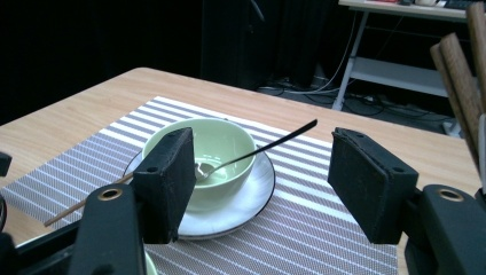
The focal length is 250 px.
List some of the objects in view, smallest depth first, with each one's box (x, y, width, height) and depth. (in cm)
- wooden chopstick: [440, 33, 43, 118], 15.7 cm
- wooden chopstick: [430, 44, 49, 123], 16.9 cm
- striped placemat: [1, 97, 396, 177], 27.7 cm
- wooden chopstick: [44, 172, 89, 55], 27.7 cm
- white plate: [125, 152, 150, 87], 30.2 cm
- light green bowl: [142, 118, 114, 93], 32.3 cm
- white desk: [332, 0, 133, 110], 160.7 cm

